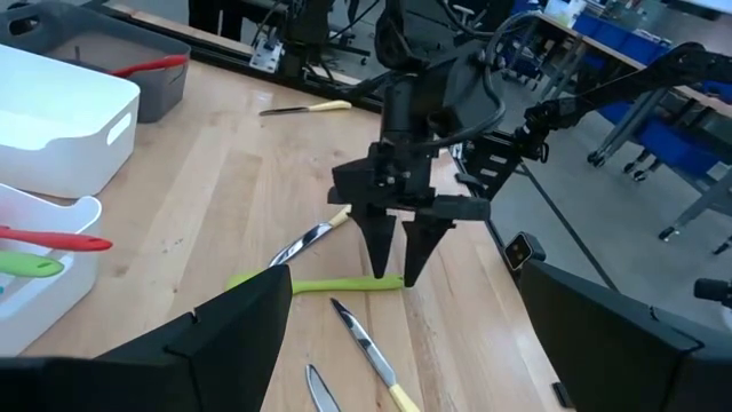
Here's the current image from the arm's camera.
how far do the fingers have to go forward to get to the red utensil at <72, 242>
4.0 in more.
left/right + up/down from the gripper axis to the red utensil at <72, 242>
You'd move 7.4 in to the left and 1.5 in down.
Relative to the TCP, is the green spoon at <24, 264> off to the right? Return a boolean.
false
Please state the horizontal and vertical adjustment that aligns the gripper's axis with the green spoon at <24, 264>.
To line the gripper up with the green spoon at <24, 264> in its own frame, it should move 8.0 in to the left and 1.7 in down.
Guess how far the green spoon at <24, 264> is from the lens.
Depth: 8.1 in.
